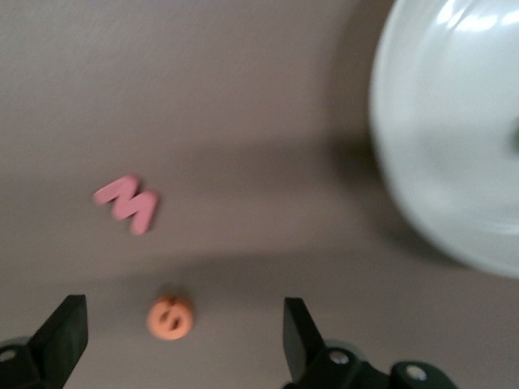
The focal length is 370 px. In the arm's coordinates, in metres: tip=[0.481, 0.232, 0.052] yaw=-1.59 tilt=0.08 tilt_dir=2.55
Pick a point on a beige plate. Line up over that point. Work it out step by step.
Beige plate: at (452, 132)
Spot straight below the gripper: (198, 253)
Offset right in the picture ≈ 0.140 m
Offset up in the picture ≈ 0.072 m
Picture right, in the arm's axes = (cos(yaw), sin(yaw)) = (cos(-1.59), sin(-1.59)) = (-0.019, -1.000)
Picture up, in the arm's axes = (-sin(yaw), cos(yaw)) = (1.000, -0.019)
Move = offset right × picture right + offset up × picture up = 0.140 × (-0.019, -1.000) + 0.072 × (1.000, -0.019) = (0.069, -0.141) m
Target = tip + move = (0.481, 0.232) + (0.069, -0.141) = (0.550, 0.091) m
Distance to move = √(0.069² + (-0.141)²) = 0.157 m
Lined up before moving (within 0.02 m)? 0.157 ≥ 0.02, so no
